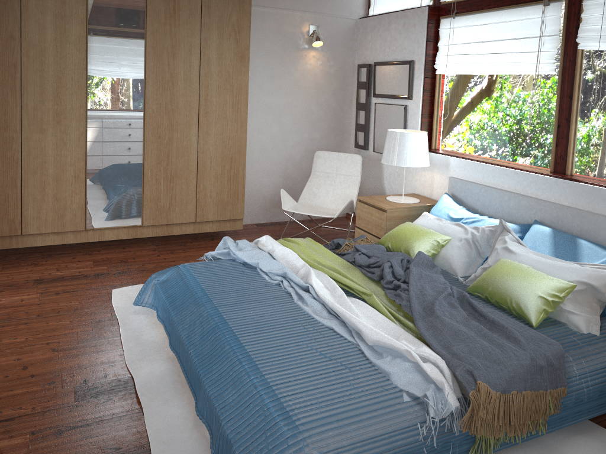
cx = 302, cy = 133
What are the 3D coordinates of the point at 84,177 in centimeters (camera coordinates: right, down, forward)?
(-170, 34, 403)

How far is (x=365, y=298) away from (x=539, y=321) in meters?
0.84

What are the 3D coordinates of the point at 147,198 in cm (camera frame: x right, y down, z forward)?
(-128, 54, 426)

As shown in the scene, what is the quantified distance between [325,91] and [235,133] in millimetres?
1384

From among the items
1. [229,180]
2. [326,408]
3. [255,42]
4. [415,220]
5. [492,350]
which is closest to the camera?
[326,408]

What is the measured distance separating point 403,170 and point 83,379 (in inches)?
127

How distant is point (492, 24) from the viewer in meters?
4.03

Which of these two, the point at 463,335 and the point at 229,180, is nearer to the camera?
the point at 463,335

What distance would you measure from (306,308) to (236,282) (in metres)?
0.54

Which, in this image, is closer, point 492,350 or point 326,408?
point 326,408

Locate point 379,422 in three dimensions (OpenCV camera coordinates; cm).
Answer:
(26, 100, 178)

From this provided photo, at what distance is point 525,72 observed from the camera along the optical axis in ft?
12.2

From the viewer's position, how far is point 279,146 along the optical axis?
5.37 meters

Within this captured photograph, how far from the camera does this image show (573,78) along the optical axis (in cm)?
342

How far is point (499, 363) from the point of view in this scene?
1968mm

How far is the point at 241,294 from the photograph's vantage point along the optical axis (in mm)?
2777

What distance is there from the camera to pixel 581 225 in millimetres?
3179

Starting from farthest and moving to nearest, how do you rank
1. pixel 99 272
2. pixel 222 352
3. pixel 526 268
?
1. pixel 99 272
2. pixel 526 268
3. pixel 222 352

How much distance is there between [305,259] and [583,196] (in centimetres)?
177

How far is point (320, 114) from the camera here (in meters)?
5.54

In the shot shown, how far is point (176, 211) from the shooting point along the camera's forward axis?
4.36 m

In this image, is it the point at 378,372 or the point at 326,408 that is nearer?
the point at 326,408

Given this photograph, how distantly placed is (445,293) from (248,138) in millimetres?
3081
